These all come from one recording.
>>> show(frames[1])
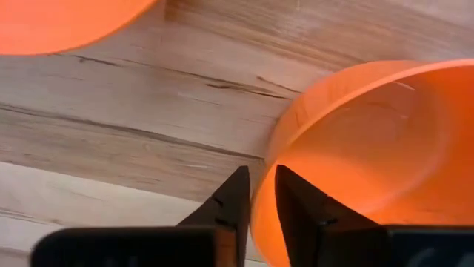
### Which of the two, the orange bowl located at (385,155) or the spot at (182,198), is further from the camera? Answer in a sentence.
Between the orange bowl located at (385,155) and the spot at (182,198), the object deeper in the scene is the spot at (182,198).

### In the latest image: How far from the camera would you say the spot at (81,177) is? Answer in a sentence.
Judging by eye, the spot at (81,177) is 15.3 cm from the camera.

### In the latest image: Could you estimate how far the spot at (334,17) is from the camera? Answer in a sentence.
The spot at (334,17) has a depth from the camera of 10.0 cm.

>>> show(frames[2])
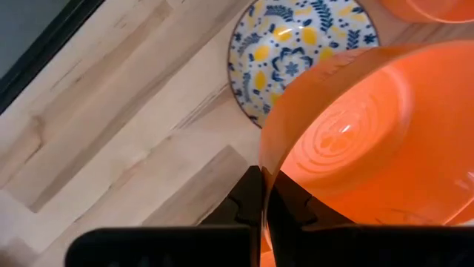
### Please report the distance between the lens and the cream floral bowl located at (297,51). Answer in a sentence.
The depth at the cream floral bowl located at (297,51) is 23.1 cm.

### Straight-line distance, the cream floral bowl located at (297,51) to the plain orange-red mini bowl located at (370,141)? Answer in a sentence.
distance from the cream floral bowl located at (297,51) to the plain orange-red mini bowl located at (370,141) is roughly 12.3 cm

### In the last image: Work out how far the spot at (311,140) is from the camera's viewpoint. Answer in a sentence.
The spot at (311,140) sits 13.2 cm from the camera.

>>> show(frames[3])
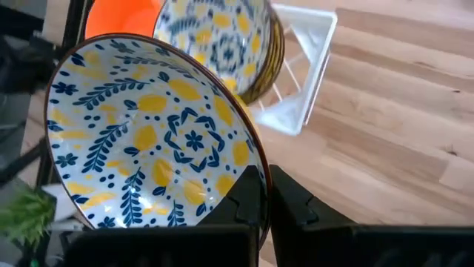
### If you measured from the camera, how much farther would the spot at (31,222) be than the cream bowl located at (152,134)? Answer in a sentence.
The depth offset of the spot at (31,222) relative to the cream bowl located at (152,134) is 38.3 cm.

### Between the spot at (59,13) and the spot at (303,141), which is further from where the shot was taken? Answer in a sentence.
Checking the spot at (303,141) against the spot at (59,13), the farther from the camera turns out to be the spot at (59,13).

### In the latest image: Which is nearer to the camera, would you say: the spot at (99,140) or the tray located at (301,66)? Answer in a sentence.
When the spot at (99,140) and the tray located at (301,66) are compared by distance to the camera, the closer is the spot at (99,140).

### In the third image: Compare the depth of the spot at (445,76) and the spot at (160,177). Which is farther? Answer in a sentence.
In terms of distance to the camera, between the spot at (445,76) and the spot at (160,177) the larger belongs to the spot at (445,76).

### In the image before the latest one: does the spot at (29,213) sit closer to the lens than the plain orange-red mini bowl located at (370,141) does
nope

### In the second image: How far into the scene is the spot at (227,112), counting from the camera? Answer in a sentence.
Judging by eye, the spot at (227,112) is 25.2 cm from the camera.

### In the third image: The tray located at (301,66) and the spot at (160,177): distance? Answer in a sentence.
Measured in 3D, the distance from the tray located at (301,66) to the spot at (160,177) is 33.7 cm.

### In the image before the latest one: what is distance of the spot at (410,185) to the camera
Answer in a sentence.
The spot at (410,185) lies at roughly 14.1 cm from the camera.

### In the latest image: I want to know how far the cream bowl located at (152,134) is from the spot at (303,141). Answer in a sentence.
The 3D distance between the cream bowl located at (152,134) and the spot at (303,141) comes to 31.9 cm.

